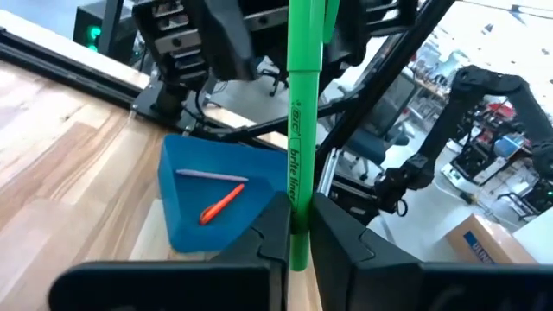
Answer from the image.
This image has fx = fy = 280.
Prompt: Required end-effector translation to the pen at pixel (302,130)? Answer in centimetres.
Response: Left 0.2 cm, up 3.2 cm, back 0.5 cm.

